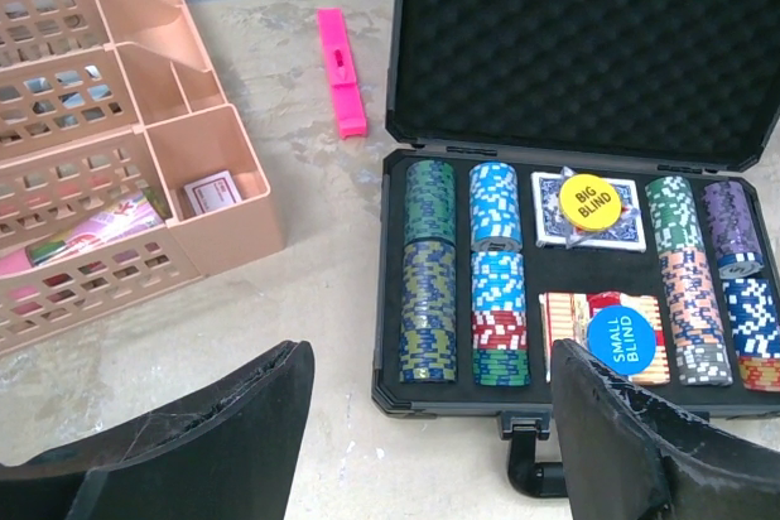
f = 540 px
Q: The peach organizer at (73,115): still ahead of the fingertips after they advance 0.53 m in the direction they face? Write 1 for yes and 0 for no.
A: 0
Q: The peach organizer at (73,115), left or right of the fingertips, and how much?
A: 0.302 m to the left
